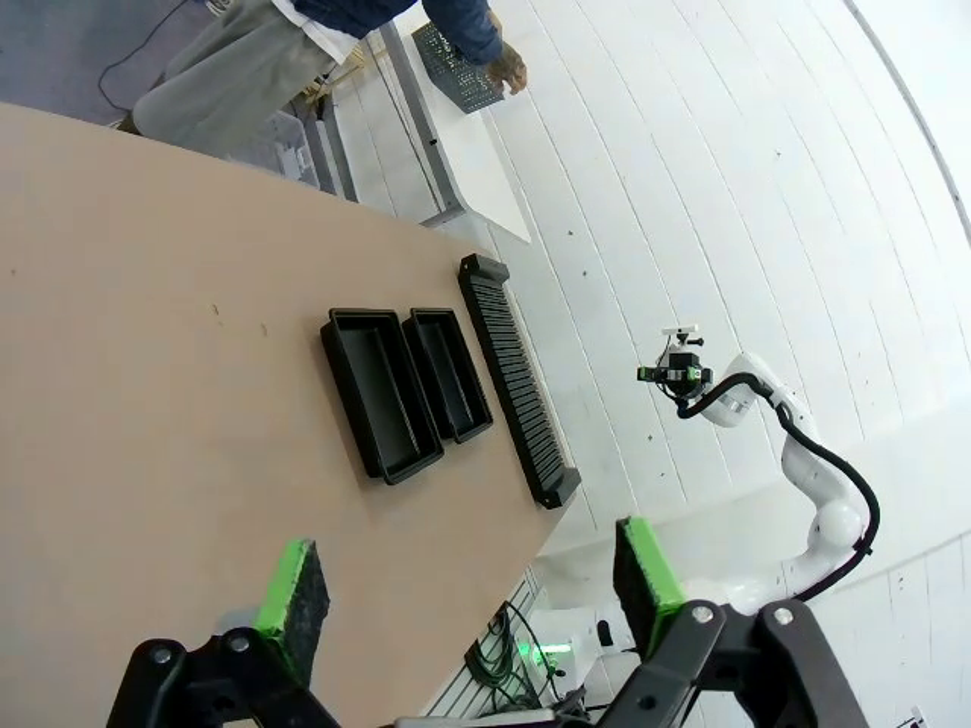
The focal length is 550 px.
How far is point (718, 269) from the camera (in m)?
1.937
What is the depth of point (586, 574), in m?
2.167
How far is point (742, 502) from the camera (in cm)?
191.2
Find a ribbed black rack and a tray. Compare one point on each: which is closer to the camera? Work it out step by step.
Ribbed black rack: pixel (554, 481), depth ≈ 99.8 cm
Tray: pixel (375, 375), depth ≈ 62.7 cm
Comparison: 62.7 < 99.8
Closer to the camera: tray
